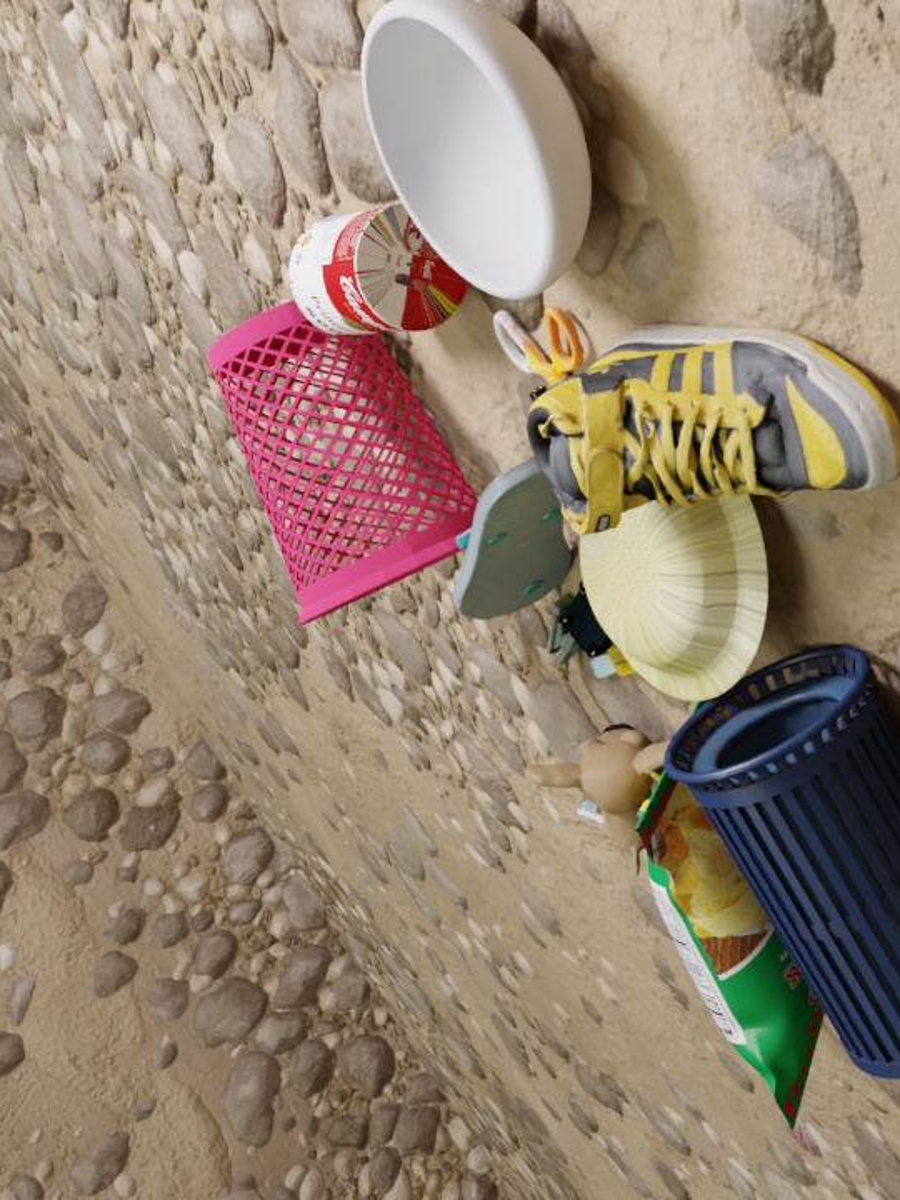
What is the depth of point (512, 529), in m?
1.08
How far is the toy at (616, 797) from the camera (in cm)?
125.3
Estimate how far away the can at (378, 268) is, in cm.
107.4
